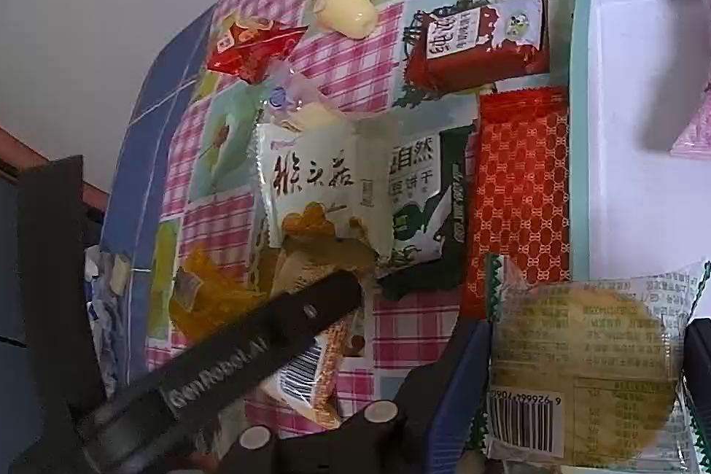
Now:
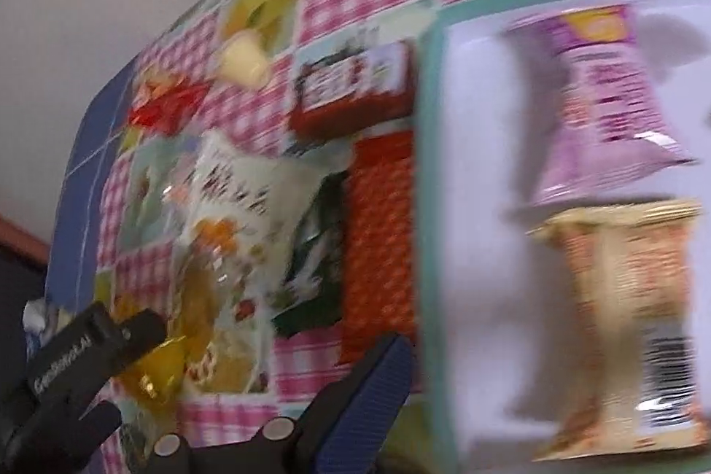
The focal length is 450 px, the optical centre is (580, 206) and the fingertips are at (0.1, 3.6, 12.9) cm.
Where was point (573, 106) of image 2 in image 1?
out of view
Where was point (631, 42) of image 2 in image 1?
out of view
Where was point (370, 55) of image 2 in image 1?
[501, 8]
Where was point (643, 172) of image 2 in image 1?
out of view
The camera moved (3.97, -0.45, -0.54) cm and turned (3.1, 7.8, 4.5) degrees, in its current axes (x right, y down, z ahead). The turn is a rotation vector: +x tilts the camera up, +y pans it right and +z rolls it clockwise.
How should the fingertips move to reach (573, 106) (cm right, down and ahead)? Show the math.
In image 1: out of view, so can't triangulate
Depth ≈ 17.4 cm
Right of the camera = (x - centre x) · depth / focal length = (573 - 580) · 17.4 / 450 = -0.3 cm
Down from the camera = (y - centre y) · depth / focal length = (106 - 206) · 17.4 / 450 = -3.9 cm
Offset = (right, down, depth) - fingertips = (-0.3, -3.9, 17.4) - (0.1, 3.6, 12.9) = (-0.4, -7.5, 4.5) cm
Between the fingers? no
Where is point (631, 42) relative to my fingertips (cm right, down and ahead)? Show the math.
In image 1: out of view, so can't triangulate
Depth ≈ 18.8 cm
Right of the camera ≈ 2.2 cm
Down from the camera ≈ -7.2 cm
Offset = (right, down, depth) - fingertips = (2.2, -7.2, 18.8) - (0.1, 3.6, 12.9) = (2.1, -10.8, 5.9) cm
Between the fingers? no
